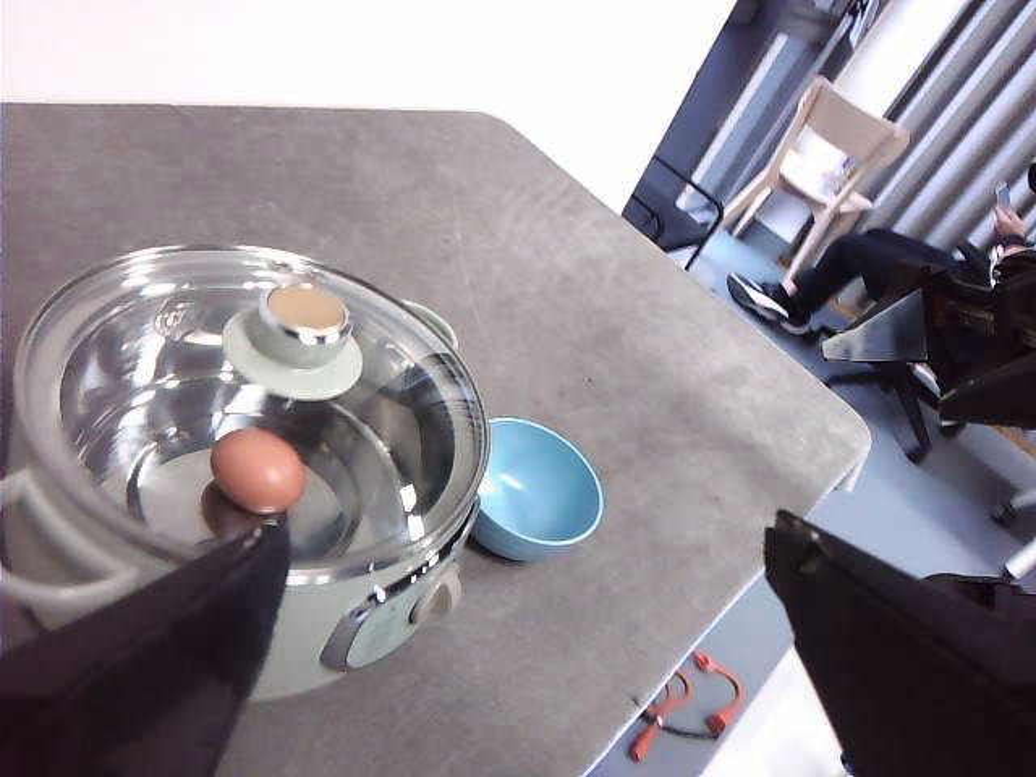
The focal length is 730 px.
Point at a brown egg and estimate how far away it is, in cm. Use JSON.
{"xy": [261, 473], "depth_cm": 41.5}
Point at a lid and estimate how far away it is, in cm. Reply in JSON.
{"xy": [131, 389], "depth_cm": 41.2}
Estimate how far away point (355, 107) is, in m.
1.006
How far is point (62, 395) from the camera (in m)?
0.349
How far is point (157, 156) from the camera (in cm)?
73.1
